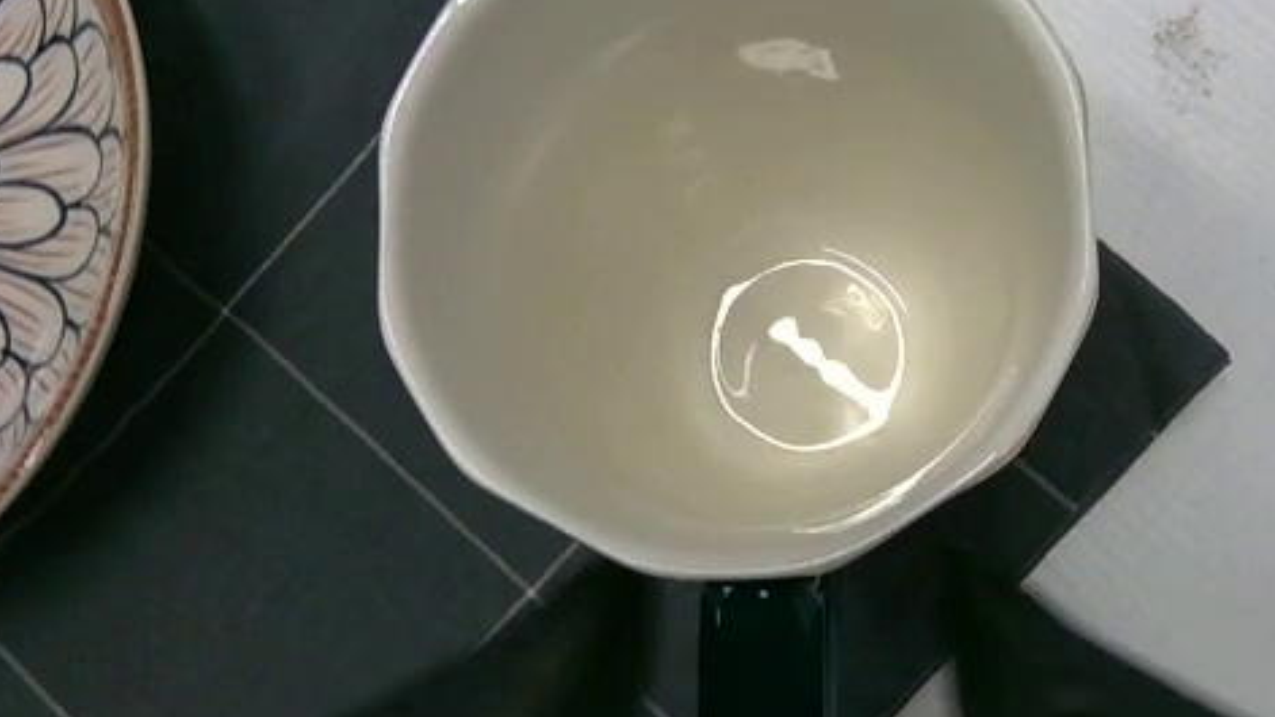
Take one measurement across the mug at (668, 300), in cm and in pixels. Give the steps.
Real size ≈ 8.0 cm
Endpoints: (381, 152), (994, 469)
Apparent size = √((994 − 381)² + (469 − 152)²) = 690 px
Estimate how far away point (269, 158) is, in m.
0.243
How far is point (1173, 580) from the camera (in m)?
0.218
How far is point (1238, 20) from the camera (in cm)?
23.0
